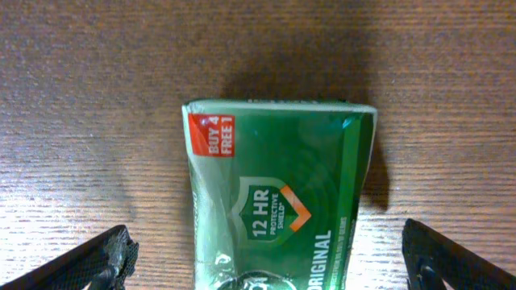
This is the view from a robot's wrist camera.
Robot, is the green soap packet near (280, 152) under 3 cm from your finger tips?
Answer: No.
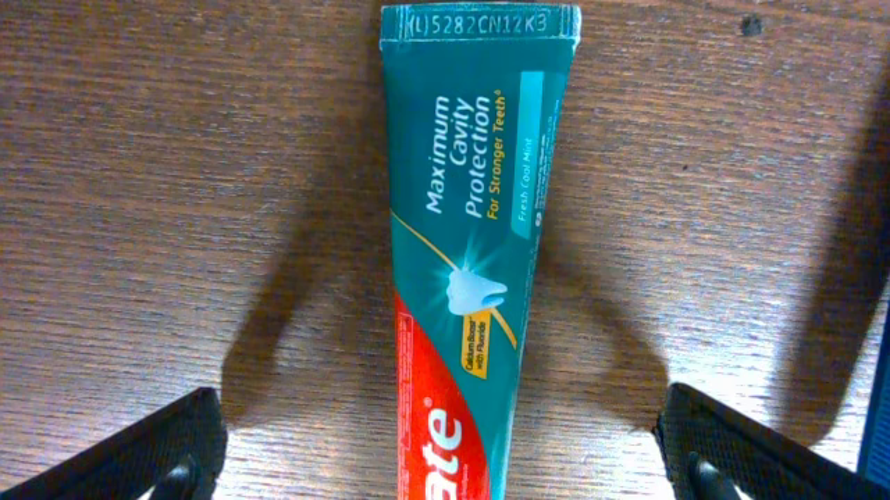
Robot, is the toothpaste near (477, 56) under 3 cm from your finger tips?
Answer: No.
